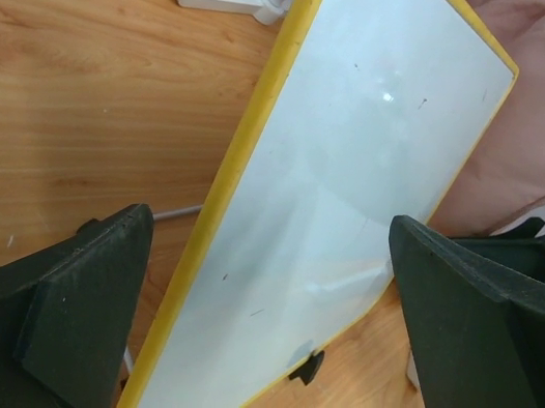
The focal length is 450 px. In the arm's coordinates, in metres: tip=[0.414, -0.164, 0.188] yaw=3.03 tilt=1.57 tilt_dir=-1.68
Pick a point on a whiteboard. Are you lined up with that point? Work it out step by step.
Whiteboard: pixel (396, 87)
Where the gripper would land if it went straight down: (245, 232)
Offset right in the image ~ 0.038 m
Offset up in the image ~ 0.071 m
Image right, in the arm's axes = (cos(yaw), sin(yaw)) = (cos(3.03), sin(3.03)) = (-0.994, 0.111)
Image up, in the arm's axes = (-sin(yaw), cos(yaw)) = (-0.111, -0.994)
Move = offset right * image right + offset up * image up = 0.038 * (-0.994, 0.111) + 0.071 * (-0.111, -0.994) = (-0.046, -0.066) m
New position = tip + move = (0.414, -0.164) + (-0.046, -0.066) = (0.368, -0.230) m
Distance to move = sqrt((-0.046)**2 + (-0.066)**2) = 0.080 m
Lined up (within 0.02 m)? 0.080 >= 0.02, so no
